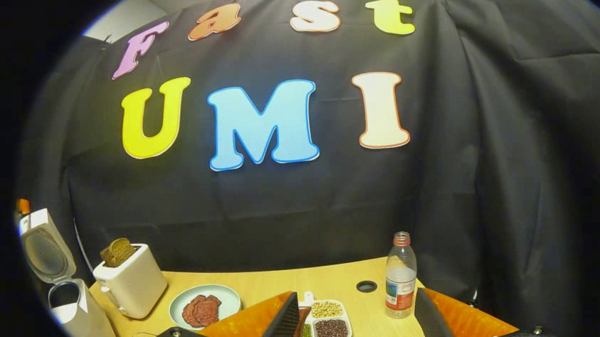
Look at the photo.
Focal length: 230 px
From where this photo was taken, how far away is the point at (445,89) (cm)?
~65.1 cm.
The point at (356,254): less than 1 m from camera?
Yes.
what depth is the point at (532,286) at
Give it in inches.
~11.1 in.
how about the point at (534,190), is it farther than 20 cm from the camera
Yes.
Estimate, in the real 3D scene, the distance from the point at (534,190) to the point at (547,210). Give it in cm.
~8.1 cm.
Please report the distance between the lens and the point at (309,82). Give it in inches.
~28.0 in.
